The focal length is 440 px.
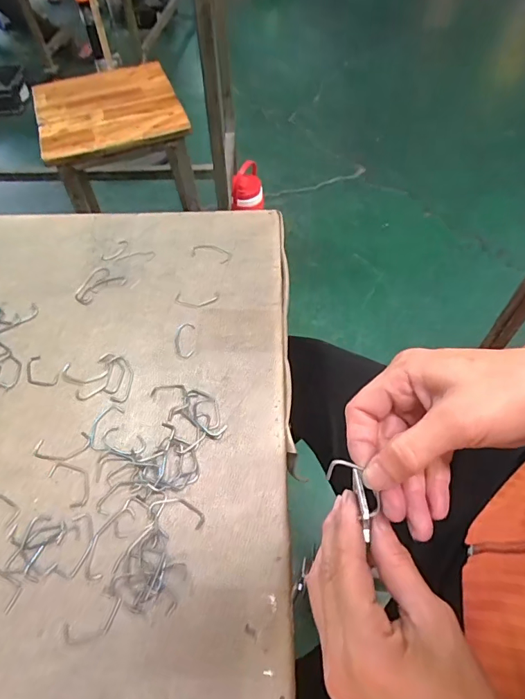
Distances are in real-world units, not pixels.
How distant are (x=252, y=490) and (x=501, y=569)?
164mm

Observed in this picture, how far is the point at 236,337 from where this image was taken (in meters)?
0.399

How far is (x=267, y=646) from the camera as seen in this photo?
0.263 meters

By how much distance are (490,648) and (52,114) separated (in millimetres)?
1104

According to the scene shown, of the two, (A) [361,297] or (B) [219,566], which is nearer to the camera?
(B) [219,566]

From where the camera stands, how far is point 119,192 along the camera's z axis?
5.989ft

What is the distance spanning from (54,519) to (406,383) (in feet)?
0.842

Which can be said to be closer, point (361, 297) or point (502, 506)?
point (502, 506)

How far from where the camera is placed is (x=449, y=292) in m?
1.524

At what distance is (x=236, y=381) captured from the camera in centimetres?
37.1

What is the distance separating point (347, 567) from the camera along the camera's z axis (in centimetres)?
21.5

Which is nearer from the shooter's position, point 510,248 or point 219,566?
point 219,566

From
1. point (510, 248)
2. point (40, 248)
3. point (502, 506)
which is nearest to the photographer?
point (502, 506)

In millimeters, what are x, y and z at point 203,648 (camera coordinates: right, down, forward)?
(-35, 180, 267)

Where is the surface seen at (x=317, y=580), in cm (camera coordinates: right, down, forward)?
(2.9, 12.3, 23.6)

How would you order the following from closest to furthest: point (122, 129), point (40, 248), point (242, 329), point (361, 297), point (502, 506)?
point (502, 506)
point (242, 329)
point (40, 248)
point (122, 129)
point (361, 297)

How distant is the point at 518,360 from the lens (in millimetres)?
217

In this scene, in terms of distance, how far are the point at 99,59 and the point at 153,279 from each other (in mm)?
1640

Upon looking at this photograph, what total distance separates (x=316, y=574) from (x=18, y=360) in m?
0.305

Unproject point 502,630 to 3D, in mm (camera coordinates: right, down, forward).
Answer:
(138, 161, 254)

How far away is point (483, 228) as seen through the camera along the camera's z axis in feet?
5.398

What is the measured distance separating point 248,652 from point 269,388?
180 mm

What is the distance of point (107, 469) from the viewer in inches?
13.02
